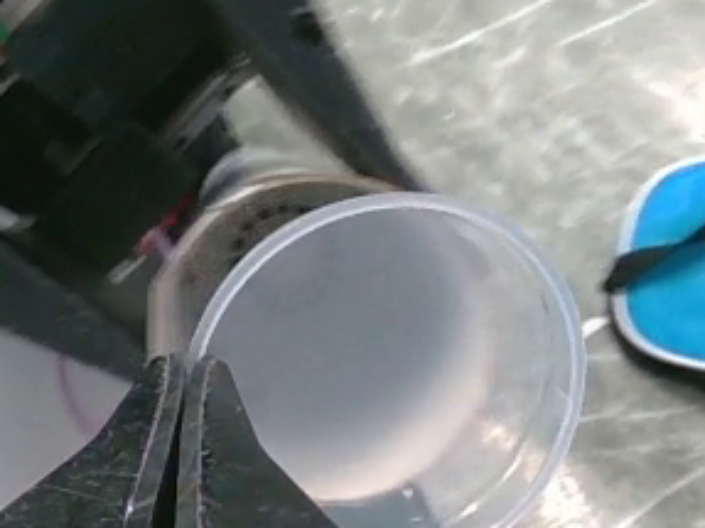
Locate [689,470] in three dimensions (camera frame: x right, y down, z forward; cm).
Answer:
(14.4, 8.9, 43.9)

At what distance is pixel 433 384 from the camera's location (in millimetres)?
205

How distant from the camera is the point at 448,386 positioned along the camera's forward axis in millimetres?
205

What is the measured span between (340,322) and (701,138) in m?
0.34

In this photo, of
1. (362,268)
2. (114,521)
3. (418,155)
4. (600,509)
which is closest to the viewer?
(114,521)

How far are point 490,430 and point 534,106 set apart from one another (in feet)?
1.16

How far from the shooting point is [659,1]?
51.4cm

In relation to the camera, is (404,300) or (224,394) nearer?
(224,394)

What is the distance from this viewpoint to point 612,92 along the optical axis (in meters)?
0.51

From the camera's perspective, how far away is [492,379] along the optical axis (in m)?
0.20

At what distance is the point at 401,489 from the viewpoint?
20.2 centimetres

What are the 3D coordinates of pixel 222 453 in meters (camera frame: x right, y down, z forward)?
(-0.014, 0.020, 0.101)

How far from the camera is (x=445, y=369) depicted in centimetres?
20.5

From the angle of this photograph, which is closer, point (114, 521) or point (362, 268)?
point (114, 521)

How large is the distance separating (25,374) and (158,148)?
0.45 m

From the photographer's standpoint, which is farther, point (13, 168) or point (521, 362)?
point (13, 168)

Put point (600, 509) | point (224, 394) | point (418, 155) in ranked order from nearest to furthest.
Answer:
point (224, 394), point (600, 509), point (418, 155)

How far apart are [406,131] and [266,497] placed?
488 mm

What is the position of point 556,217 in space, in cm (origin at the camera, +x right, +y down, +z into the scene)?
(10.1, -2.4, 50.6)

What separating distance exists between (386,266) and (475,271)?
18 mm

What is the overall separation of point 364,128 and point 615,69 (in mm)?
320

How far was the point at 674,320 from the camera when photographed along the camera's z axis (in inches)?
17.18

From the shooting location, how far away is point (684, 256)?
1.463ft
